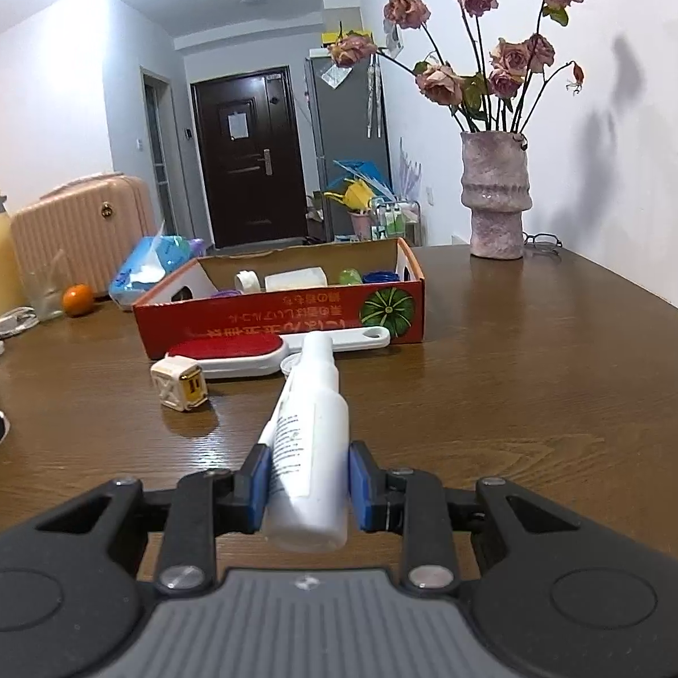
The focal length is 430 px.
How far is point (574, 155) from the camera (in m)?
0.664
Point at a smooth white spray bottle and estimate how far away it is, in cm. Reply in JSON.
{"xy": [307, 443], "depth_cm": 13.4}
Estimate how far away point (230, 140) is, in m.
4.506
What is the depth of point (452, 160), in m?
1.550
